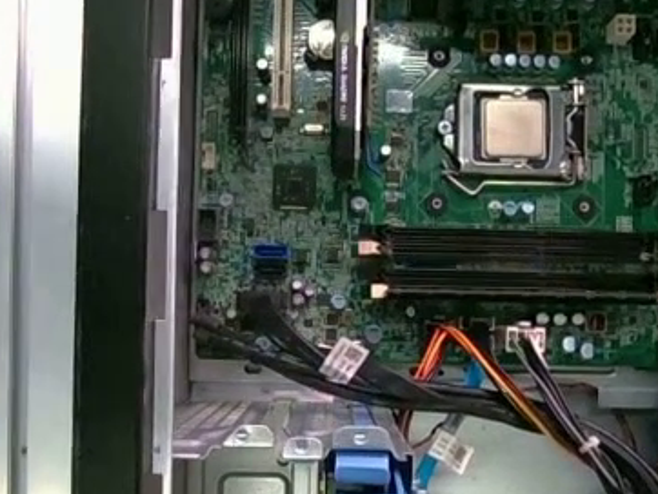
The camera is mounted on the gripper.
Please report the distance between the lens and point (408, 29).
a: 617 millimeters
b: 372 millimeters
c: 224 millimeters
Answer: b
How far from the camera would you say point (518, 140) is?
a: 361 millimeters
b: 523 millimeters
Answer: a
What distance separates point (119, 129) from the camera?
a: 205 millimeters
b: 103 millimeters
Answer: a
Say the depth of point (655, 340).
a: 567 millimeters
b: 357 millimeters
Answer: b
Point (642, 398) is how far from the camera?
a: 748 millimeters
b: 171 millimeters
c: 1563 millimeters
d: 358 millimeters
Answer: d
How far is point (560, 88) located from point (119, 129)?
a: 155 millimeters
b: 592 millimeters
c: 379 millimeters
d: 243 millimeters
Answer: d
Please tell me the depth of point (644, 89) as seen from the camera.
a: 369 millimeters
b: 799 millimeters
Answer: a
